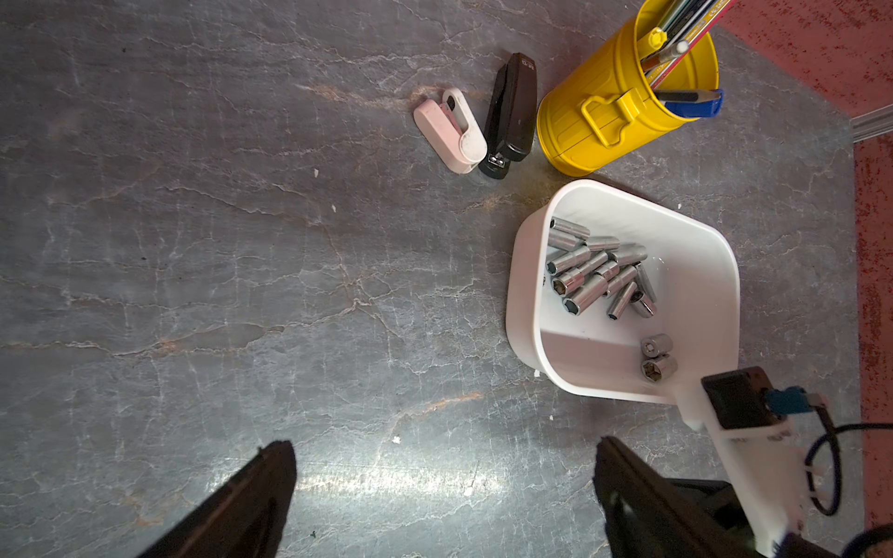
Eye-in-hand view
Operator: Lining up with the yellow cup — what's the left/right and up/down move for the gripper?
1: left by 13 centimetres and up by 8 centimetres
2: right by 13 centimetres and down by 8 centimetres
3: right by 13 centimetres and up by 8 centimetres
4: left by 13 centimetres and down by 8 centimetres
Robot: 3
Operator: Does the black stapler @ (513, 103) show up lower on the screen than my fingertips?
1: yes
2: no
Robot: 2
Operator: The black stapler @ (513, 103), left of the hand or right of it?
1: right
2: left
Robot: 1
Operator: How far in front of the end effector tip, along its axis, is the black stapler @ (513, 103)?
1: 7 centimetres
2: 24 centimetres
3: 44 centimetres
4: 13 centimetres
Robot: 2
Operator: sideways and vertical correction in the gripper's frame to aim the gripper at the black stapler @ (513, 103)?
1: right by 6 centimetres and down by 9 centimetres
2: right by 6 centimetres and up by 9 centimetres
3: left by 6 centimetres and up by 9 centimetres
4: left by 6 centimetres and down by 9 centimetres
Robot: 2
